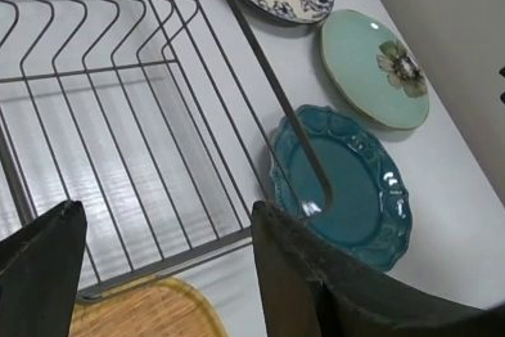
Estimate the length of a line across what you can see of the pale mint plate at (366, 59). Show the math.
Real size ≈ 20.1 cm
Edges: (330, 14), (418, 126)
Size in pixels = √((418 - 330)² + (126 - 14)²) = 142 px
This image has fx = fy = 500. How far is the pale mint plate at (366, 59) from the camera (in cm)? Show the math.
Distance from the camera = focal length × real size / size in pixels = 500 × 20.1 / 142 = 70.8 cm
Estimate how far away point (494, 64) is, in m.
0.761
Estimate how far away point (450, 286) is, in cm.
60.7
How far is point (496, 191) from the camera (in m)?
0.788
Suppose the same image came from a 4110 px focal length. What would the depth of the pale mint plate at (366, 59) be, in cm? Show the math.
Distance from the camera = focal length × real size / size in pixels = 4110 × 20.1 / 142 = 581.8 cm
